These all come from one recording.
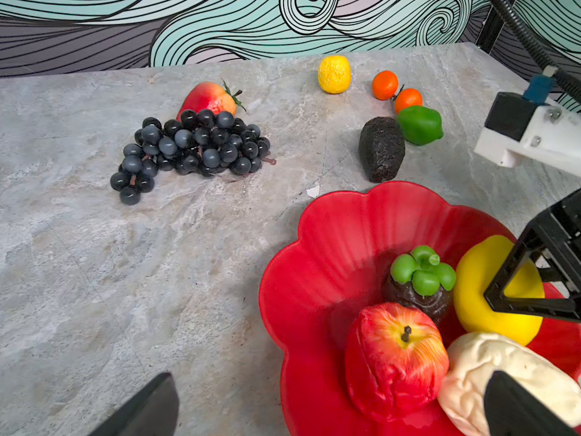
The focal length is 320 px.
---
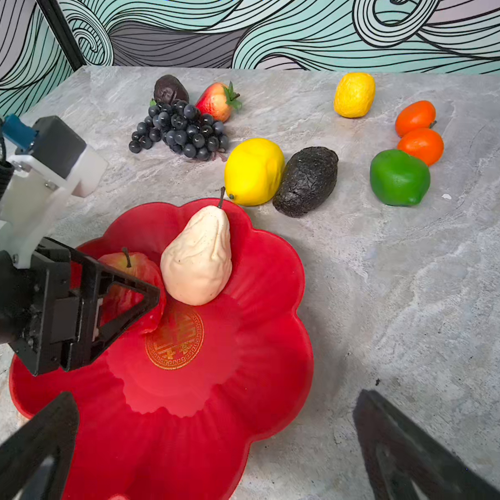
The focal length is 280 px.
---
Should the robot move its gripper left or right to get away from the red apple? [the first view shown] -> left
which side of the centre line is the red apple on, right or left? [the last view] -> left
